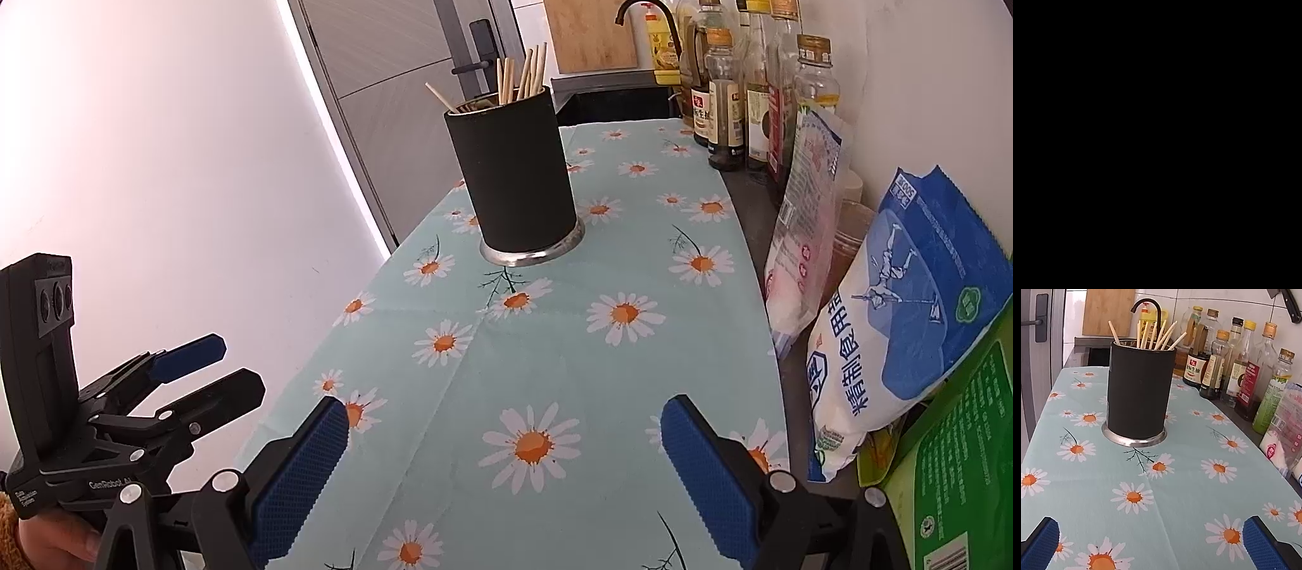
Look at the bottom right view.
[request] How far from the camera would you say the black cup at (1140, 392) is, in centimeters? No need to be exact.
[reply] 35 cm
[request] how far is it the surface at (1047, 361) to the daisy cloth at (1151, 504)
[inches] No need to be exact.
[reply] 47 in
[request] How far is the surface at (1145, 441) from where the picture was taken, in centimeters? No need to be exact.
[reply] 39 cm
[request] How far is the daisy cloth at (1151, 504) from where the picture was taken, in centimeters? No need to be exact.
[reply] 28 cm
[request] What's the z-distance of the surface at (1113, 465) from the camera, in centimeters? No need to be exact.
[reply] 33 cm
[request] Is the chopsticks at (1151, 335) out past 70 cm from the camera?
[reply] nope
